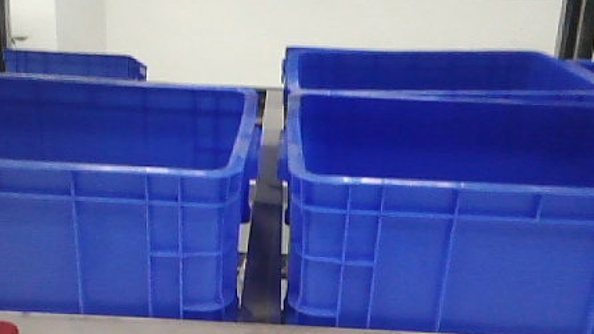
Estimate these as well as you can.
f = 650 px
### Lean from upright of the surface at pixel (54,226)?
9°

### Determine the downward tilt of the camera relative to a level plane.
11°

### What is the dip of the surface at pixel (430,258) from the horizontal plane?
81°

